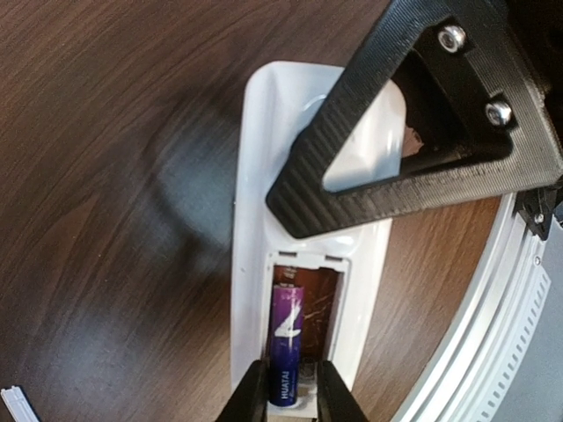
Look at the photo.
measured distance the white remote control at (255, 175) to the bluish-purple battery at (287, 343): 53 millimeters
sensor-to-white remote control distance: 83 millimeters
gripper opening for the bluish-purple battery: 10 millimeters
